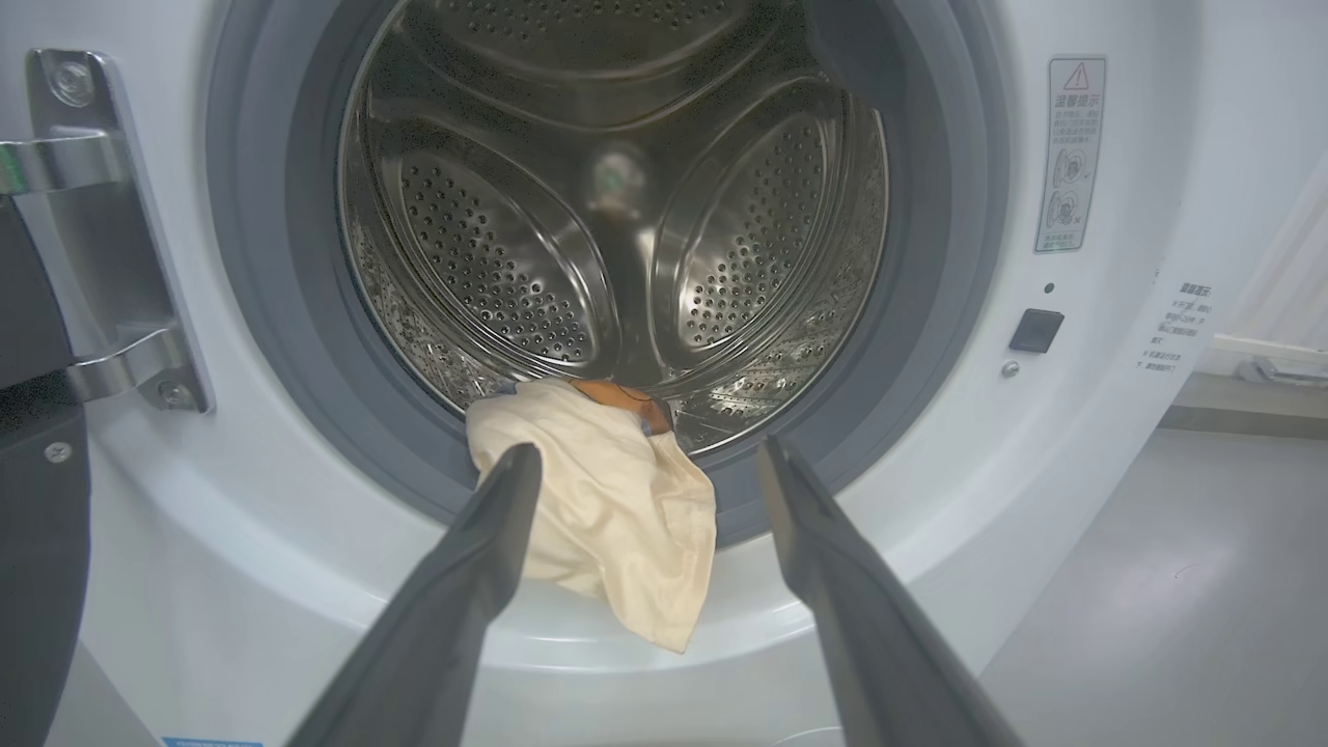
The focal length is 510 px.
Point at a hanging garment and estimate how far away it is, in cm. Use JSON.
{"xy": [612, 519], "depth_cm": 27.7}
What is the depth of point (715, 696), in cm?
35.2
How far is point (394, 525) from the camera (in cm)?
27.1
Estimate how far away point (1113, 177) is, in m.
0.22
